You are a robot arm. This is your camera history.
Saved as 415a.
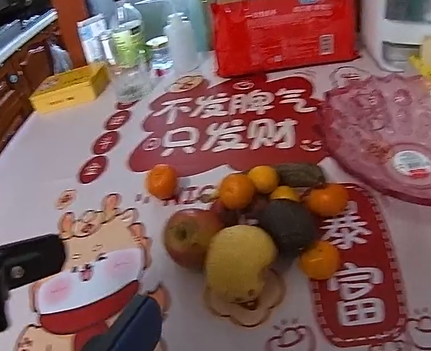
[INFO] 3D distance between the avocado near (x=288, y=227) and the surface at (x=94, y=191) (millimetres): 318
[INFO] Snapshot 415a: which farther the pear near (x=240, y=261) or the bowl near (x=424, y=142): bowl
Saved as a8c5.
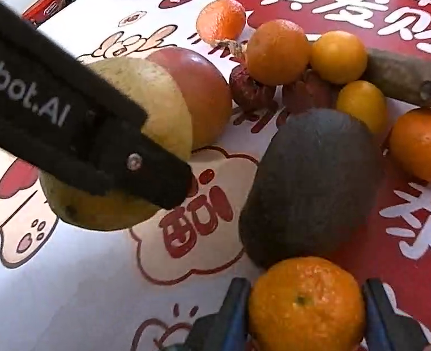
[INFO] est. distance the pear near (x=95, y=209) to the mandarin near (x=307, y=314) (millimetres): 81
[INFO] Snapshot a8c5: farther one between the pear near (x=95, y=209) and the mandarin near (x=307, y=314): pear
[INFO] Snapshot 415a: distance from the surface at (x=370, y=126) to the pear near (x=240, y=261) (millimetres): 297
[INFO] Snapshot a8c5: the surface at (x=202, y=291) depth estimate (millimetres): 164
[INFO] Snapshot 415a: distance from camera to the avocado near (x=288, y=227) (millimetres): 316
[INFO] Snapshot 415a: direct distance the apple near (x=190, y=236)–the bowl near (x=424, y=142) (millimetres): 356
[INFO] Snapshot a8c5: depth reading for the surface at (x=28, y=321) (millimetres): 182
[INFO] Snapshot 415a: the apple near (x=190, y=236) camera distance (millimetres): 340
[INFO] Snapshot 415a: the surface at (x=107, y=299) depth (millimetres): 366
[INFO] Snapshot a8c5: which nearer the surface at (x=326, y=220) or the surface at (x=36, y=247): surface at (x=326, y=220)
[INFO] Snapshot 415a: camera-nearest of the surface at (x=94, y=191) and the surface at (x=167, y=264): surface at (x=167, y=264)
